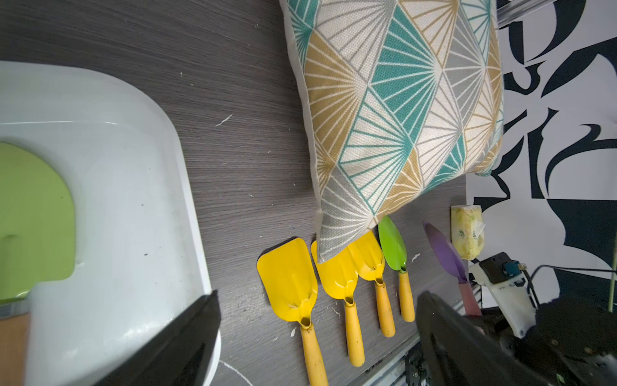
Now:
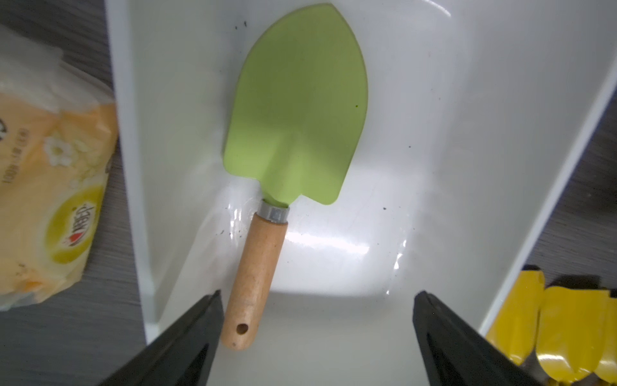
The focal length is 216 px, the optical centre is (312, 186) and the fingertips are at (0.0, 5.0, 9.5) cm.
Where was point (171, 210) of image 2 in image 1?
out of view
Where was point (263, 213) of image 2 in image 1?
out of view
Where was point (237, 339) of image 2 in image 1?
out of view
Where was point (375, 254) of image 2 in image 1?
[160, 292]
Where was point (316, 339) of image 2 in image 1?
out of view
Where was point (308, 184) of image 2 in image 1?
[41, 271]
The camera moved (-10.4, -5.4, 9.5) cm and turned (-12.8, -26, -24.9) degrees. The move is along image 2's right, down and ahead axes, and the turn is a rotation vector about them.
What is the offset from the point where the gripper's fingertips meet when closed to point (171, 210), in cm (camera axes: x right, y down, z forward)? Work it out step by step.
Match in image 1: out of view, so can't triangulate
Depth by eye ≈ 9.3 cm
Right of the camera = (x - centre x) × depth / focal length = (171 - 312) × 9.3 / 216 = -6.1 cm
Down from the camera = (y - centre y) × depth / focal length = (210 - 186) × 9.3 / 216 = 1.0 cm
From the fingertips = (right, down, depth) - fingertips = (-6.1, 1.0, 9.3) - (0.0, 5.0, 9.5) = (-6.1, -4.0, -0.2) cm
Is that point where the fingertips would close? no
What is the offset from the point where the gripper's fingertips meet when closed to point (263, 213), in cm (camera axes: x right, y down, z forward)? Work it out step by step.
Match in image 1: out of view, so can't triangulate
Depth by eye ≈ 12.7 cm
Right of the camera = (x - centre x) × depth / focal length = (263 - 312) × 12.7 / 216 = -2.9 cm
Down from the camera = (y - centre y) × depth / focal length = (213 - 186) × 12.7 / 216 = 1.6 cm
From the fingertips = (right, down, depth) - fingertips = (-2.9, 1.6, 12.7) - (0.0, 5.0, 9.5) = (-2.9, -3.4, 3.2) cm
Is that point where the fingertips would close? no
